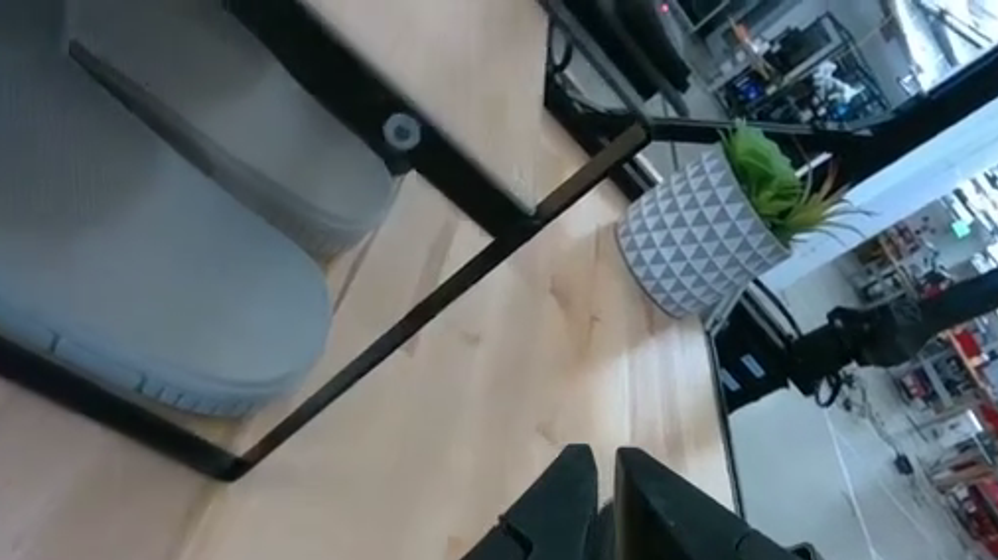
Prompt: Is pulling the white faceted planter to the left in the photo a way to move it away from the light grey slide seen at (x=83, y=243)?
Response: no

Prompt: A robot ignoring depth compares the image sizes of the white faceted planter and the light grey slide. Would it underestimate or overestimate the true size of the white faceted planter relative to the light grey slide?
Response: underestimate

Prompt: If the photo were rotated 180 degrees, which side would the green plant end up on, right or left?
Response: left

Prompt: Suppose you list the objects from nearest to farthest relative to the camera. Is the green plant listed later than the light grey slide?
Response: yes

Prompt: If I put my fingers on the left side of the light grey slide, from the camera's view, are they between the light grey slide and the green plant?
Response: no

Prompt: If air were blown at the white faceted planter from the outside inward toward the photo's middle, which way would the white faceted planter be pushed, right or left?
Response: left

